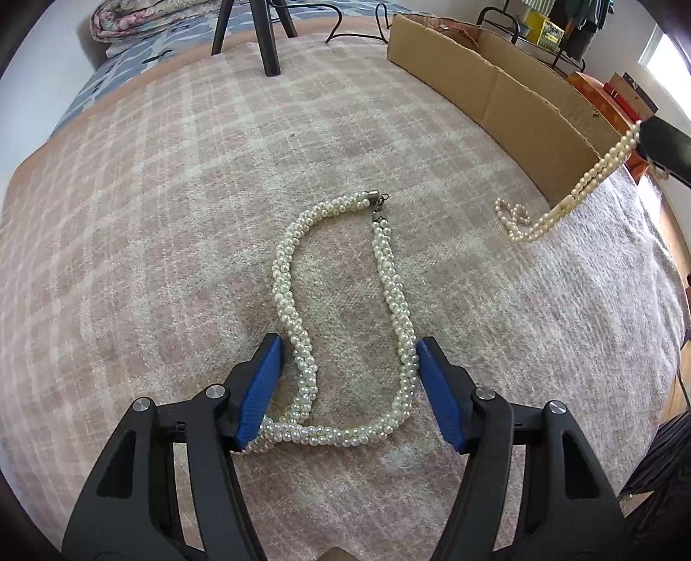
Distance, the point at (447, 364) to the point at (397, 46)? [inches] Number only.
11.7
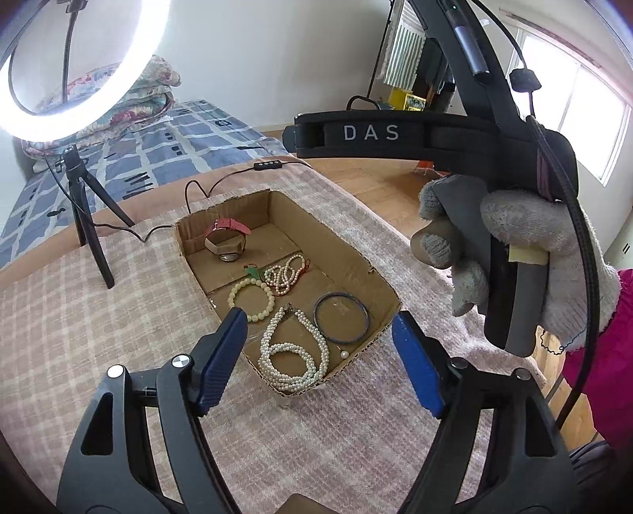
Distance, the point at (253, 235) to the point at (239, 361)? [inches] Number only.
7.7
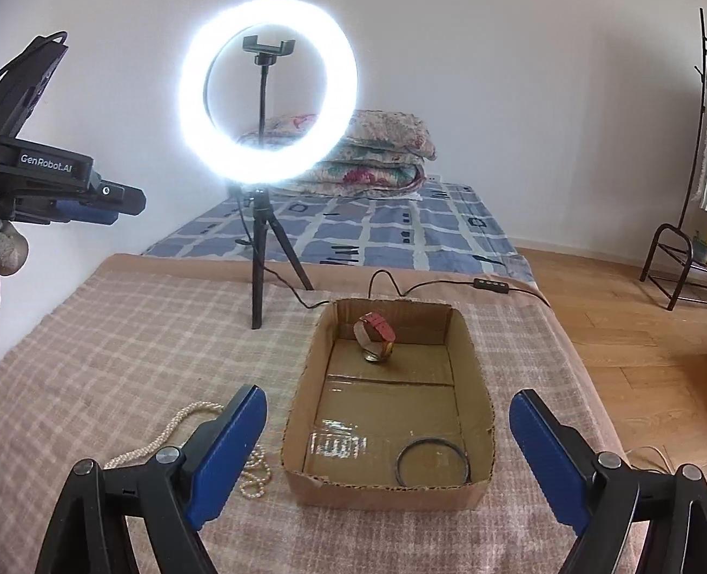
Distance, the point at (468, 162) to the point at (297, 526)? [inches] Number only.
64.1
